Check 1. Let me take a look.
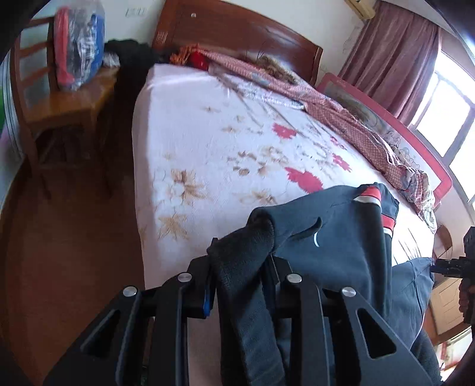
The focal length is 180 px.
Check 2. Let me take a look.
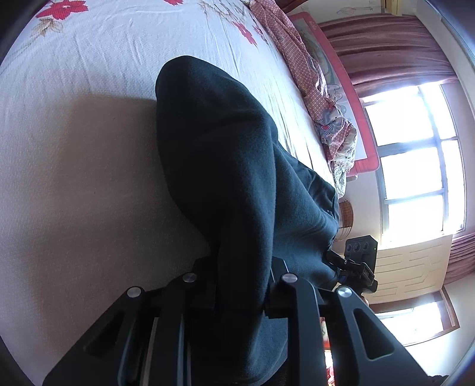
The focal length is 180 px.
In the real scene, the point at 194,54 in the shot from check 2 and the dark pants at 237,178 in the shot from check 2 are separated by 18.1 cm, point to point.
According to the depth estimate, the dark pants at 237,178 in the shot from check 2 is 7.9 cm from the camera.
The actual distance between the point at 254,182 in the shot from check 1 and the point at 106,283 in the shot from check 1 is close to 63.8 cm.
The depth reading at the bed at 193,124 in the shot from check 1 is 38.4 cm.
